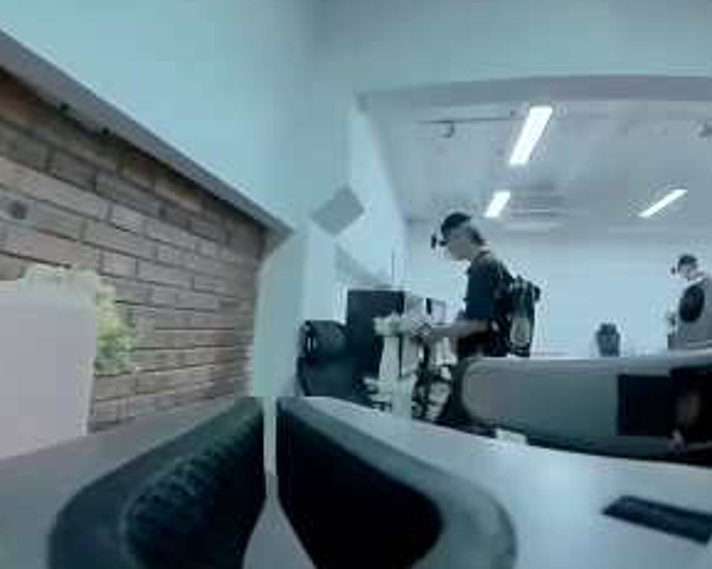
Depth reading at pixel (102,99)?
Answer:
1.6 feet
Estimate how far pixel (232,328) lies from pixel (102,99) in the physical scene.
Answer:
3.0 feet
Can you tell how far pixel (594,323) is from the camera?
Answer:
15.7 feet
